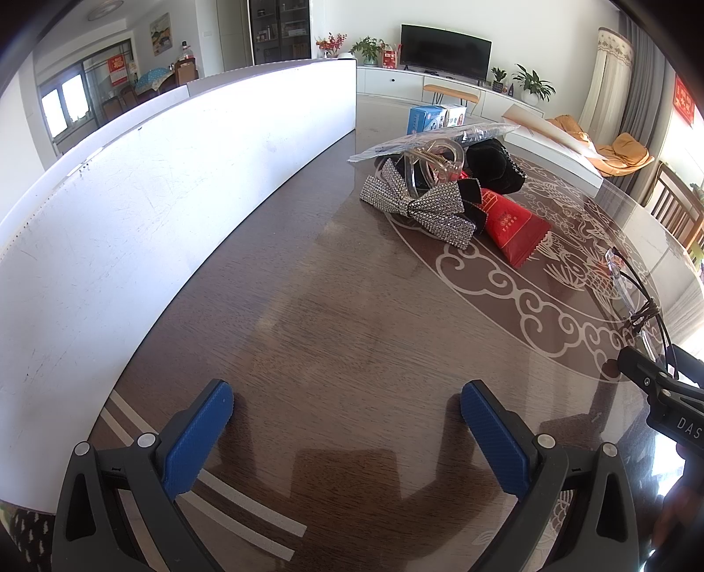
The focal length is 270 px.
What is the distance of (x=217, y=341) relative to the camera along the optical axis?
129mm

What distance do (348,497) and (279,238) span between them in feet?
0.507

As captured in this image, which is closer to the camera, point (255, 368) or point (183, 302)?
point (255, 368)

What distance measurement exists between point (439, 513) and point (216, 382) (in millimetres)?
109

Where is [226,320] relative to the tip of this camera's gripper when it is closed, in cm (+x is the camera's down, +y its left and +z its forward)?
(-2.7, 6.3, 0.6)

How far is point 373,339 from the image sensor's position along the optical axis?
0.428ft

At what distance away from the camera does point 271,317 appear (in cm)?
13.8

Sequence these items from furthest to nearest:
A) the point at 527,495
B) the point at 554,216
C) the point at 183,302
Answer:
1. the point at 554,216
2. the point at 183,302
3. the point at 527,495

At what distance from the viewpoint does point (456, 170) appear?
147 mm

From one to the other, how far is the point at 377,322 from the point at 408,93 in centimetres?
283.8

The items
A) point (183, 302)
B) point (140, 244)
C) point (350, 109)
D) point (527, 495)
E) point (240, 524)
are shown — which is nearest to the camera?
point (527, 495)

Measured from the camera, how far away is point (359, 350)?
12.7 cm

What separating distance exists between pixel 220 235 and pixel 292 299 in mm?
75

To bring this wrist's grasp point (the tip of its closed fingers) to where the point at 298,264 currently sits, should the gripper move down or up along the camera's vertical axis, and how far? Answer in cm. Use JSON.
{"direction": "up", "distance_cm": 6.0}

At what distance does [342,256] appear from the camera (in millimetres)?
163

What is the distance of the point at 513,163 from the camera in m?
0.191

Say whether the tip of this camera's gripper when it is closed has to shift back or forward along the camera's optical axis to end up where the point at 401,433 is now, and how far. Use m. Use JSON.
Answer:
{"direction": "back", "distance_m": 0.027}

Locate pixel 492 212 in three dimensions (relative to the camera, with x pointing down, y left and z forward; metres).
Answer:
(-0.066, -0.104, 0.162)

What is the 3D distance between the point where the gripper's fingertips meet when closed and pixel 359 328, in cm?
2.5

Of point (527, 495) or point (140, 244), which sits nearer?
point (527, 495)

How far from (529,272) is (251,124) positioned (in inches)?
8.52

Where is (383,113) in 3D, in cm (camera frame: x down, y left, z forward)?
(-31.5, -6.3, 36.0)

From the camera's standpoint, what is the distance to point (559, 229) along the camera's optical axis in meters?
0.192

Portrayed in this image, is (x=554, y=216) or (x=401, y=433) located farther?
(x=554, y=216)

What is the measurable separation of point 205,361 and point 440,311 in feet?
0.412

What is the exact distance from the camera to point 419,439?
4.02 inches

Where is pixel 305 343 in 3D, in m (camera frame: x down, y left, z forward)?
(0.018, 0.019, 0.129)
